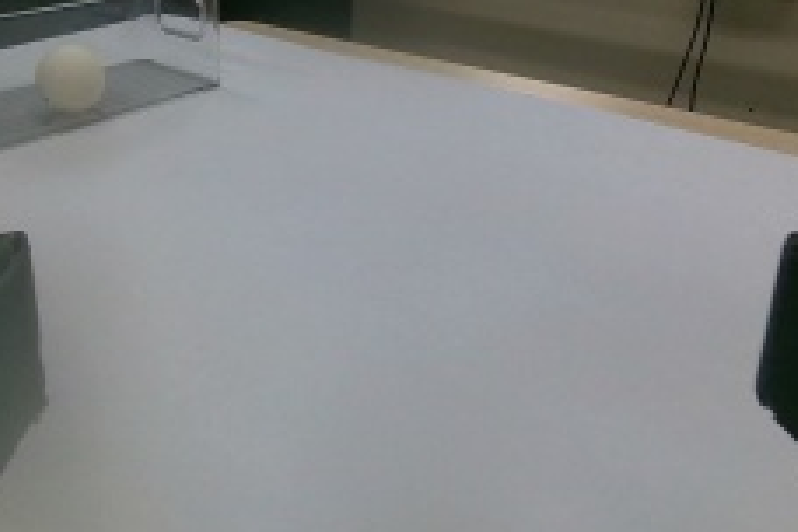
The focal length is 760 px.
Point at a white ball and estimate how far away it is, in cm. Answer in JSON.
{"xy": [68, 71], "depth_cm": 42.8}
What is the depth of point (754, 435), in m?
0.217
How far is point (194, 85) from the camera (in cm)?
50.0
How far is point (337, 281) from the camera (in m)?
0.295
